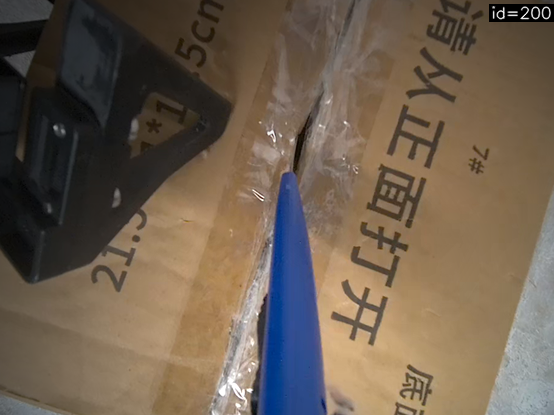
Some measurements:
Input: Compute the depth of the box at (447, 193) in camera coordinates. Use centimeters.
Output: 16.8 centimeters
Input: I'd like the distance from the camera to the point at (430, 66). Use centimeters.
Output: 16.8 centimeters
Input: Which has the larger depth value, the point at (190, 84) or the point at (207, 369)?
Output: the point at (207, 369)
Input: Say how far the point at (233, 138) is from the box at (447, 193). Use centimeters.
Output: 9.0 centimeters
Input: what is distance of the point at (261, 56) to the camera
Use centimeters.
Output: 16.3 centimeters
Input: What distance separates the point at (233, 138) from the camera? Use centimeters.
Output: 16.3 centimeters
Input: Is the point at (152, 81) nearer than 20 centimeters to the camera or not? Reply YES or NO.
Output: YES
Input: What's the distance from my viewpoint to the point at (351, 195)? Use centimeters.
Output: 16.5 centimeters
